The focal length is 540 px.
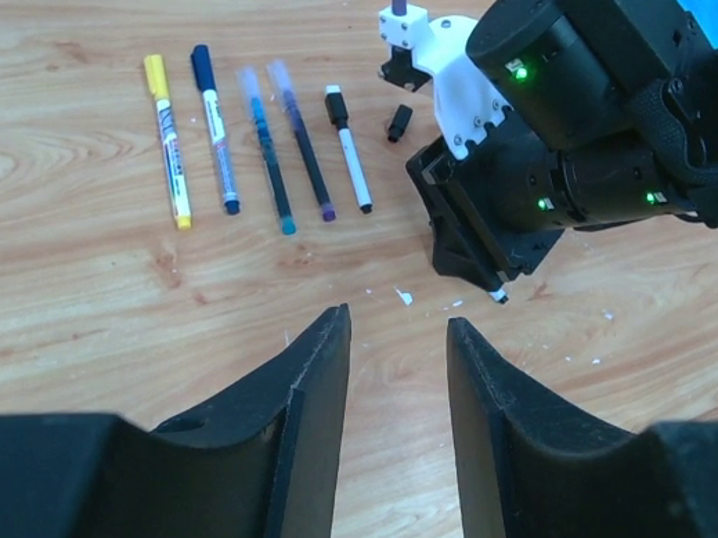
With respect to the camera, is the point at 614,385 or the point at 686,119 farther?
the point at 614,385

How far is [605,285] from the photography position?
1.476 feet

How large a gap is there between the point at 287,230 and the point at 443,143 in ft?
0.463

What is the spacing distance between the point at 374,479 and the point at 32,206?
0.287 metres

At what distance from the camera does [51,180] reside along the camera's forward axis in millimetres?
374

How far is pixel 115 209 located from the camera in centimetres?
37.7

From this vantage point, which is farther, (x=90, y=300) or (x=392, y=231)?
(x=392, y=231)

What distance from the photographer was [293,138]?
1.396 feet

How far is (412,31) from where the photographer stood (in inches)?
10.88

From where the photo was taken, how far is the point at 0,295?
345 mm

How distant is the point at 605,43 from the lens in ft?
0.617

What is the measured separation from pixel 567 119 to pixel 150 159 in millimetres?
296

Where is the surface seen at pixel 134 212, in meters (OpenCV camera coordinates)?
(-0.153, -0.039, 0.379)

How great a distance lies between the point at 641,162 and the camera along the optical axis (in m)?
0.218

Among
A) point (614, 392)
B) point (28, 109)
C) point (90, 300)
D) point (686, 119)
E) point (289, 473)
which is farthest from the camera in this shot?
point (614, 392)

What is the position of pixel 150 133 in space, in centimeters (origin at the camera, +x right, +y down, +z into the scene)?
(-15.1, -9.9, 40.0)

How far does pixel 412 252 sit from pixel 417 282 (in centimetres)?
2.4

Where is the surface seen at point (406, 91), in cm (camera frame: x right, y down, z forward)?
(4.2, -15.5, 46.6)

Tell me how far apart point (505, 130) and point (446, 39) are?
0.061m

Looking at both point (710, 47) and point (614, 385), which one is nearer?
point (710, 47)

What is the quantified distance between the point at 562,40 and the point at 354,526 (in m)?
0.303

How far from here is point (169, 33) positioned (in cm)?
43.1

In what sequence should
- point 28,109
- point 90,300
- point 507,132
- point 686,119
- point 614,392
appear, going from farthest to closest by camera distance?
point 614,392 → point 28,109 → point 90,300 → point 507,132 → point 686,119
